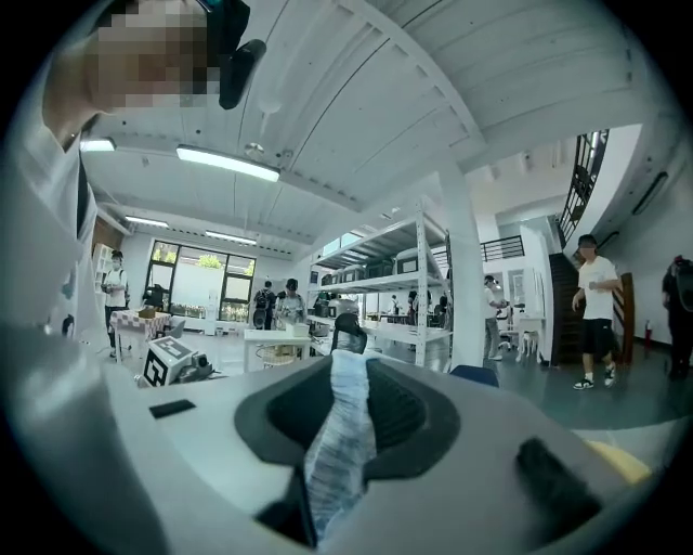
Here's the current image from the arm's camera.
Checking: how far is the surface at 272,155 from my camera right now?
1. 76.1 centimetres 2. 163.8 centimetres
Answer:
2.
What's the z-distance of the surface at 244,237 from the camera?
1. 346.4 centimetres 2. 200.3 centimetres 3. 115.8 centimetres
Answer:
1.
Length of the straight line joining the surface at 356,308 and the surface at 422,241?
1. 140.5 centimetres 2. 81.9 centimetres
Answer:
1.
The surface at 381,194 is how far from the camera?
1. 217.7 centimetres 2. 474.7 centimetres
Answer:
1.
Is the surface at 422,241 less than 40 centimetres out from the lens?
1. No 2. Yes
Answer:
1.
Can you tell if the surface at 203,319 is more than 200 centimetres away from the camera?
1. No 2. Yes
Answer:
2.
